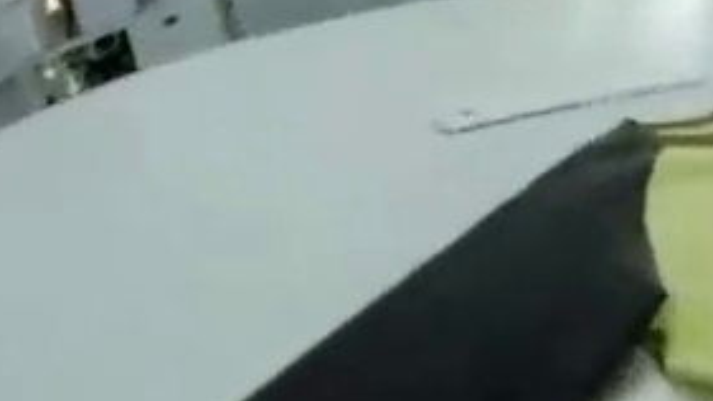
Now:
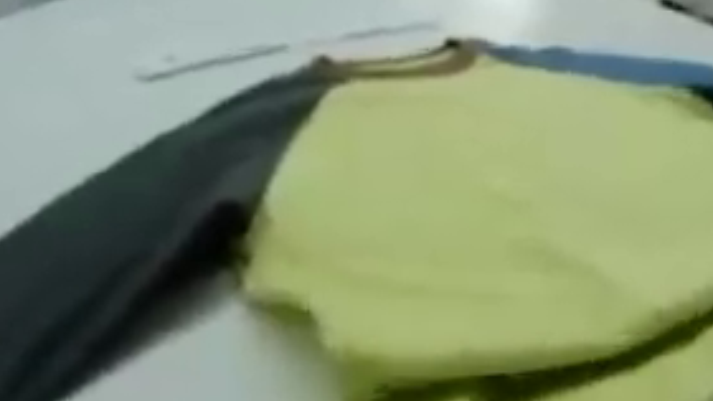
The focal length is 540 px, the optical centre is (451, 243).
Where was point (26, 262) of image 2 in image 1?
[420, 334]
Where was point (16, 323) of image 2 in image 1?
[436, 399]
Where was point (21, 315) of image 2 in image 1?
[439, 391]
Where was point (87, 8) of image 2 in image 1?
[323, 44]
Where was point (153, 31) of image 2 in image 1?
[422, 76]
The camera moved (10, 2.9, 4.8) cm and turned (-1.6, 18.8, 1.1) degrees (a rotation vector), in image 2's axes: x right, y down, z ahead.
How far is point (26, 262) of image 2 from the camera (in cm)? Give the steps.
In image 1: (420, 334)
Lens distortion: too large to triangulate
Depth ≈ 19.3 cm
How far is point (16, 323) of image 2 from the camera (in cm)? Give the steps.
In image 1: (436, 399)
Lens distortion: too large to triangulate
Depth ≈ 16.7 cm
